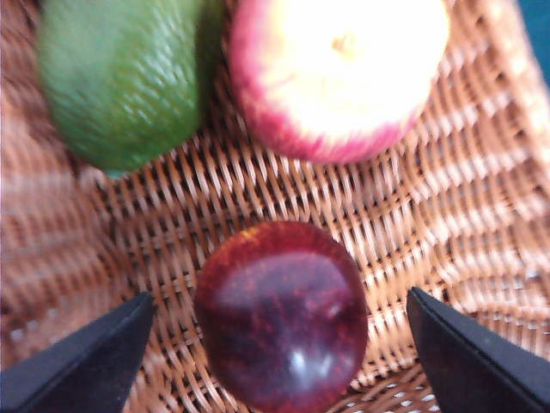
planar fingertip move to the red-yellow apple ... 1 in right / 3 in up.
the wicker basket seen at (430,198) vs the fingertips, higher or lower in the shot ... Higher.
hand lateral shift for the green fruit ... 2 in left.
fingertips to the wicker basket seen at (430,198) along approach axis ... 2 in.
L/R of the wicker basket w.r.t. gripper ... Right.
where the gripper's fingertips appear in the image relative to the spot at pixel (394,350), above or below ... Above.
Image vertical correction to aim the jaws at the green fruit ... Up.
